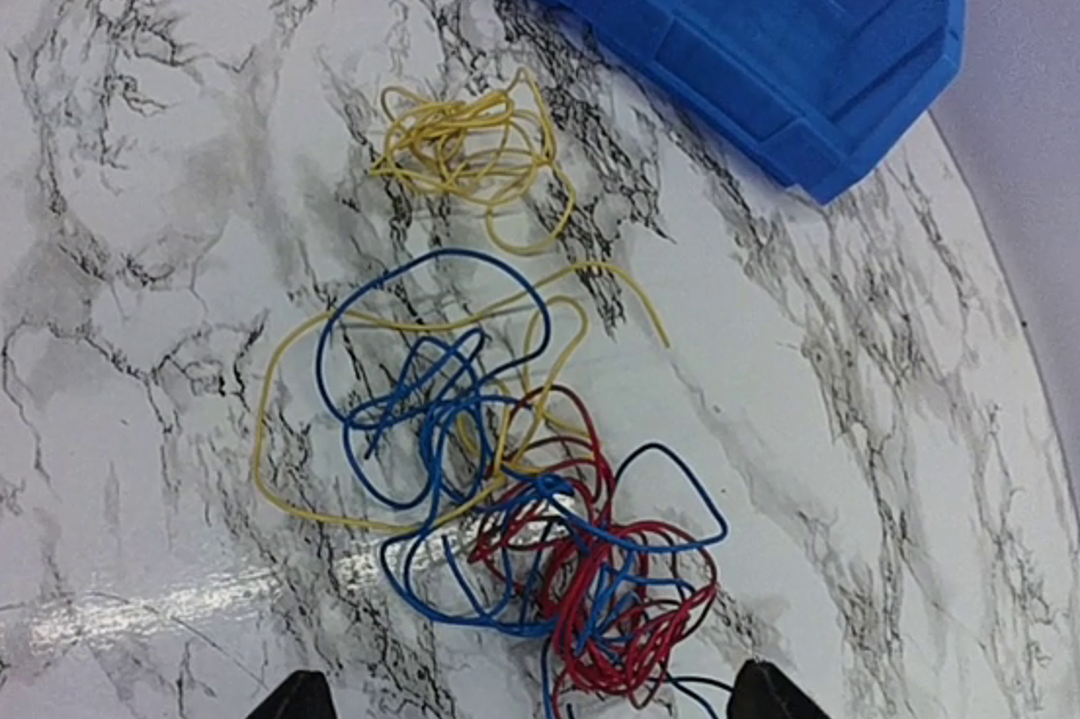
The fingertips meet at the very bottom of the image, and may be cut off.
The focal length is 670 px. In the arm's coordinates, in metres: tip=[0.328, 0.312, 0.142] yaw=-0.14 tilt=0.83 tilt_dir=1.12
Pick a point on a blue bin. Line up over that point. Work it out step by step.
Blue bin: pixel (803, 24)
Where the gripper would land: (408, 640)
Error right in the picture ≈ 0.231 m
Error up in the picture ≈ 0.351 m
Picture right, in the arm's axes = (cos(yaw), sin(yaw)) = (cos(-0.14), sin(-0.14)) = (0.990, -0.140)
Picture up, in the arm's axes = (-sin(yaw), cos(yaw)) = (0.140, 0.990)
Move = error right × picture right + error up × picture up = 0.231 × (0.990, -0.140) + 0.351 × (0.140, 0.990) = (0.278, 0.315) m
Target = tip + move = (0.328, 0.312) + (0.278, 0.315) = (0.606, 0.627) m
Length of the move = √(0.278² + 0.315²) = 0.420 m
Lined up already (within 0.02 m)? 0.420 ≥ 0.02, so no
